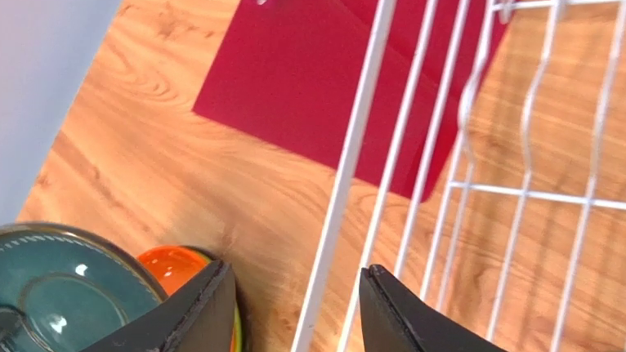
(1) Depth to the orange plate @ <172, 265>, please. Answer in centimetres.
Solution: 40.9 centimeters.
(2) distance camera the point at <342, 73>
Answer in centimetres.
Solution: 40.2 centimeters.
(3) Is it the case that the point at <586, 252> is closer to the camera than the point at <467, 194>? Write 1 for yes and 0 for no.
Solution: 1
(4) In this picture, how far from the camera is the point at <118, 6> (centimetres)?
Solution: 65.3 centimeters.
(5) 20 centimeters — is the point at <123, 340> closer than that to the camera? Write 1 for yes and 0 for no.
Solution: 1
(6) Tell me the distance between the camera and the point at <531, 144>. Answer in centimetres.
Solution: 31.2 centimeters.
(7) Checking: how far is the point at <14, 39> from my camera right now (centimetres)?
Solution: 59.9 centimeters.
